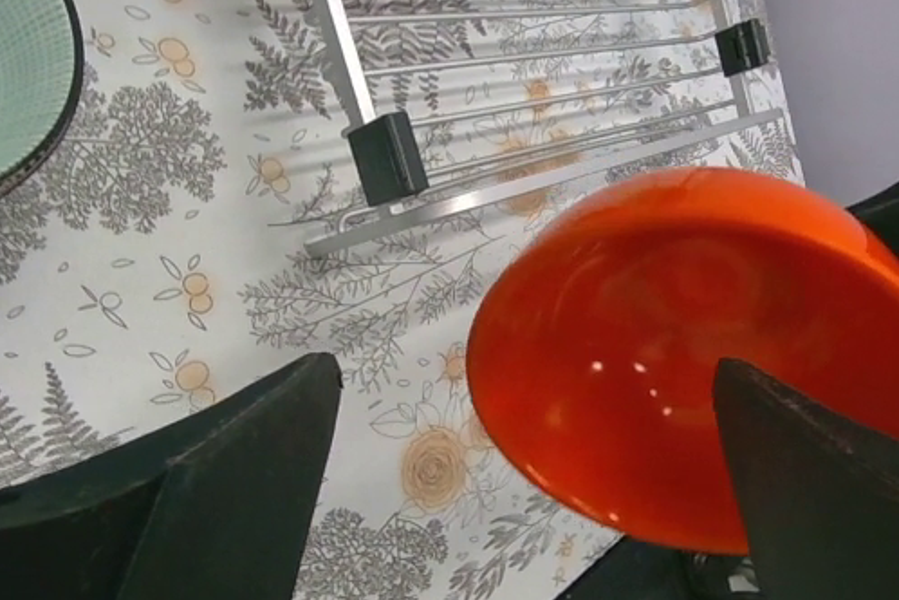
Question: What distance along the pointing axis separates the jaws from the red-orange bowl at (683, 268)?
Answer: 0.042 m

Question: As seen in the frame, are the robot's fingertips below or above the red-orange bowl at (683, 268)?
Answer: below

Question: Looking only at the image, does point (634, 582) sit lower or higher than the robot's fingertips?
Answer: lower

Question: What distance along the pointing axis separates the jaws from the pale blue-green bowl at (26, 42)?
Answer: 0.104 m

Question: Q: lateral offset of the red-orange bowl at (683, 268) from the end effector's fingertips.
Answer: right: 0.041 m

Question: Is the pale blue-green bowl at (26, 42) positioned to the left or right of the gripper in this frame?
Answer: left

